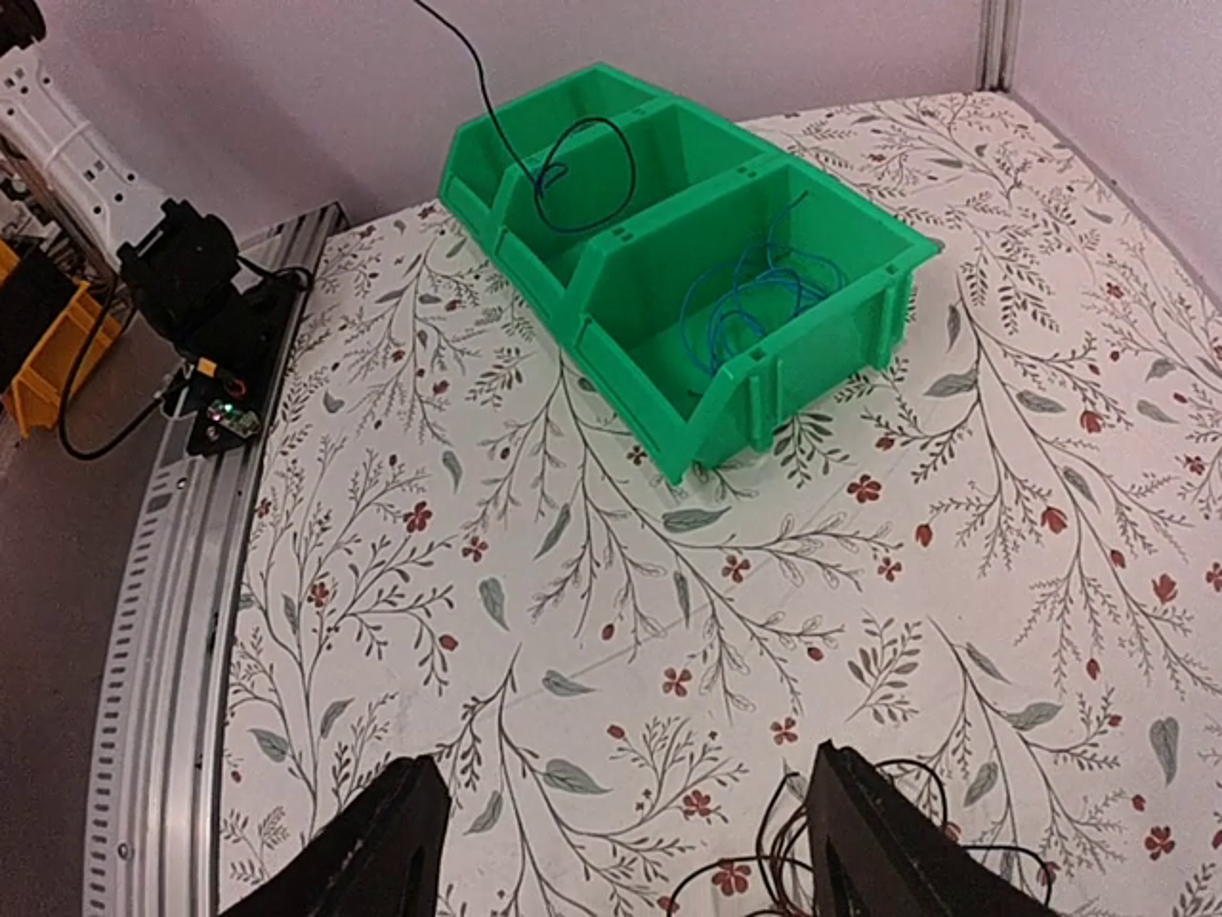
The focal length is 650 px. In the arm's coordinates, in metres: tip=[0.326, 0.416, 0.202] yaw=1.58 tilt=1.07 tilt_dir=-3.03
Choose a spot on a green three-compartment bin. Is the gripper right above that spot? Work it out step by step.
Green three-compartment bin: at (608, 287)
Spot straight below the gripper: (708, 831)
Error right in the image ~ -0.027 m
Error up in the image ~ 0.271 m
Image right, in the arm's axes = (cos(yaw), sin(yaw)) = (cos(1.58), sin(1.58)) = (-0.009, 1.000)
Image up, in the arm's axes = (-sin(yaw), cos(yaw)) = (-1.000, -0.009)
Move = error right * image right + error up * image up = -0.027 * (-0.009, 1.000) + 0.271 * (-1.000, -0.009) = (-0.271, -0.029) m
Goal = tip + move = (0.326, 0.416) + (-0.271, -0.029) = (0.055, 0.387) m
Length of the move = sqrt((-0.271)**2 + (-0.029)**2) = 0.273 m
Lined up (within 0.02 m)? 0.273 >= 0.02, so no
